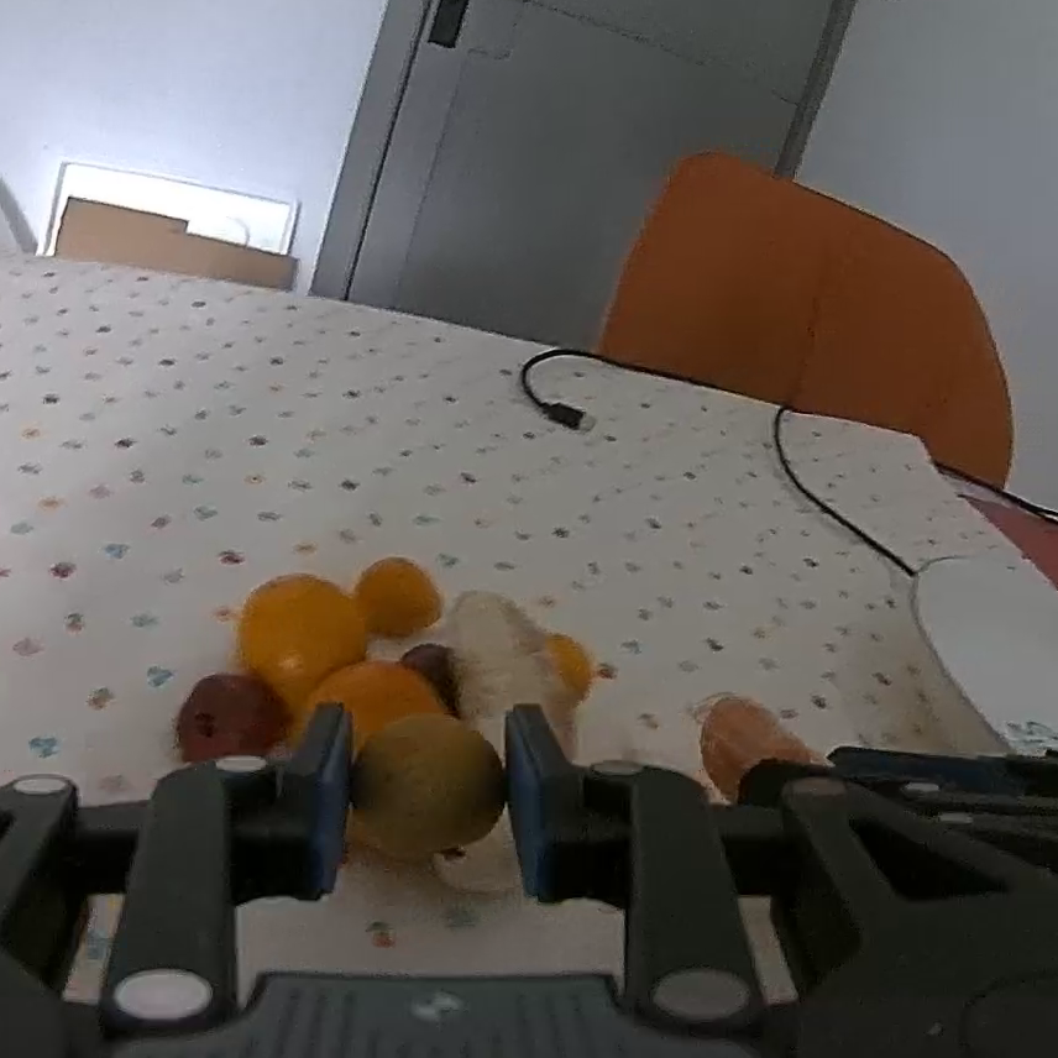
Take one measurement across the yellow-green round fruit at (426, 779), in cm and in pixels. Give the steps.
Physical size ≈ 2.2 cm
Edge pixels: (426, 713), (426, 862)
Apparent size = 862 − 713 = 149 px
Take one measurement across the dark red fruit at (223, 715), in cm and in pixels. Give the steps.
Physical size ≈ 2.8 cm
Edge pixels: (174, 721), (286, 709)
Apparent size = √((286 − 174)² + (721 − 709)²) = 113 px
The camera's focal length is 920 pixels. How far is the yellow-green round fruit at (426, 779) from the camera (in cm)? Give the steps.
Depth = focal length × physical size / apparent size = 920 × 2.2 / 149 = 13.6 cm
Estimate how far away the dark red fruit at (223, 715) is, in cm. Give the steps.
Depth = focal length × physical size / apparent size = 920 × 2.8 / 113 = 22.8 cm
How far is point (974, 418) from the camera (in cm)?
80.7
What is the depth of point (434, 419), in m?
0.439
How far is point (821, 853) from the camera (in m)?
0.079
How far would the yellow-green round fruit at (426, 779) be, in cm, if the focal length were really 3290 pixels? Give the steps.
Depth = focal length × physical size / apparent size = 3290 × 2.2 / 149 = 48.6 cm
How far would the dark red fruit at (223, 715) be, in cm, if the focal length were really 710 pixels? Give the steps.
Depth = focal length × physical size / apparent size = 710 × 2.8 / 113 = 17.6 cm
